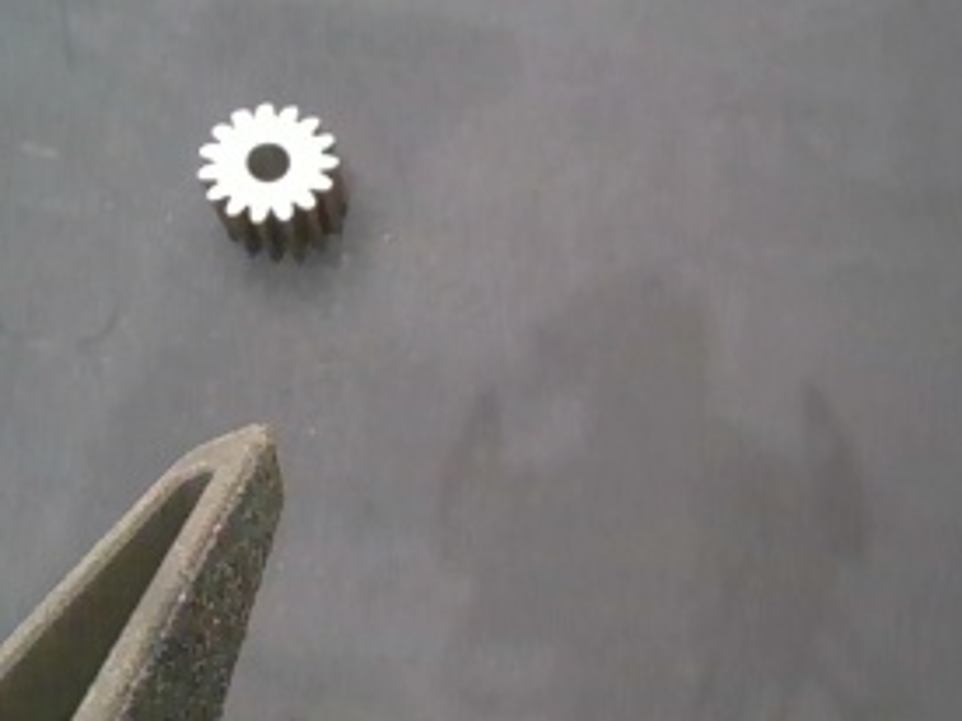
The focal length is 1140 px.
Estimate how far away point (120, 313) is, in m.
0.369
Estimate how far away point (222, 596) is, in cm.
10.9
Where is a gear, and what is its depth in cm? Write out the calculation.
Location: (274, 180)
Endpoints: (232, 119), (321, 241)
Apparent span = sqrt((321 - 232)**2 + (241 - 119)**2) = 151 px
Actual span ~ 4.6 cm
Distance = focal length * actual span / apparent span = 1140 * 4.6 / 151 = 34.7 cm
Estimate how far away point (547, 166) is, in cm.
39.4
